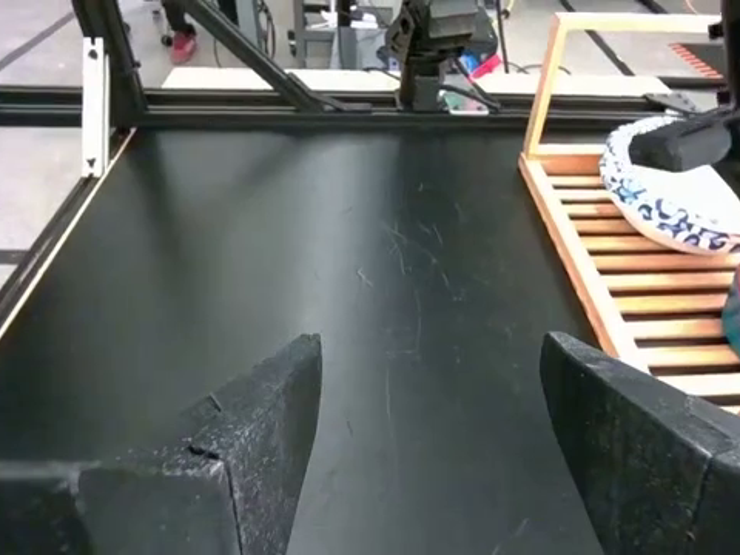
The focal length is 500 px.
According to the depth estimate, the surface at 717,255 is 43.1 cm from the camera.
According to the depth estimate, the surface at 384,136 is 60.3 cm from the camera.
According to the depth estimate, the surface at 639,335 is 36.8 cm from the camera.
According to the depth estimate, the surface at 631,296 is 40.9 cm from the camera.
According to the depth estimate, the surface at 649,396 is 7.2 cm from the camera.
